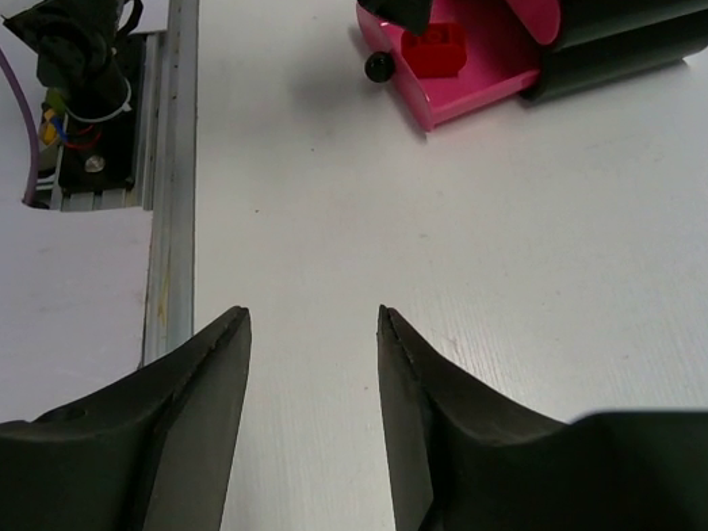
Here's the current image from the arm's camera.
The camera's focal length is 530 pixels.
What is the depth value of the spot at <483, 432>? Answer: 6.8 cm
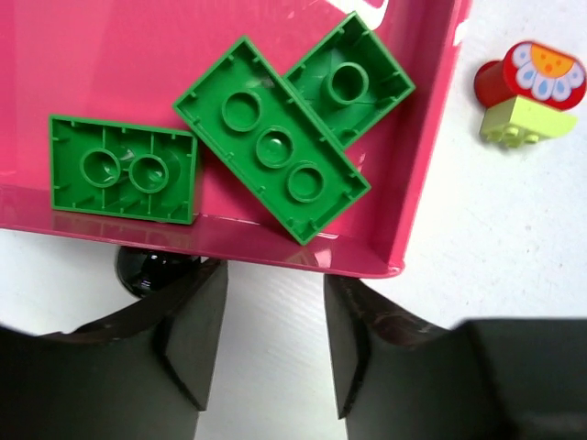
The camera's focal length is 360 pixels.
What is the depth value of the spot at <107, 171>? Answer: 13.1 cm
